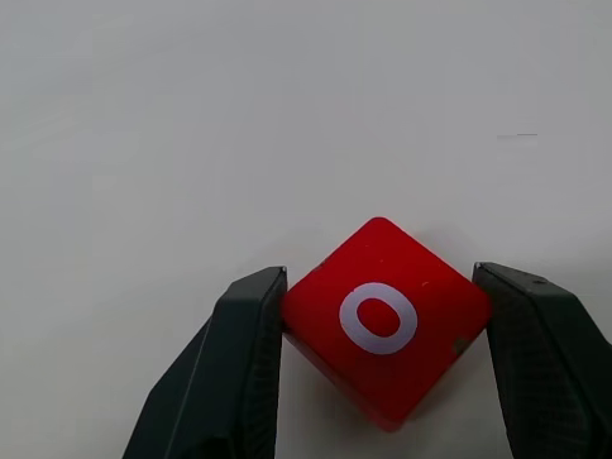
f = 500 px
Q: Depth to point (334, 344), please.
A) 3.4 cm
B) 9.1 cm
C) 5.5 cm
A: B
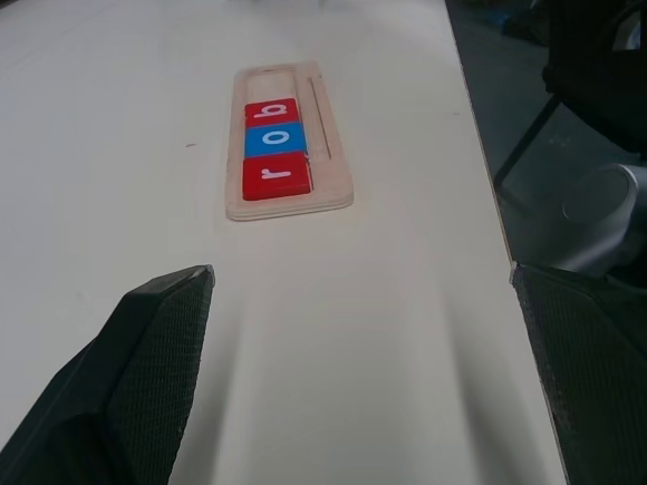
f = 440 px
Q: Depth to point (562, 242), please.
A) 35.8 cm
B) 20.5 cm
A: A
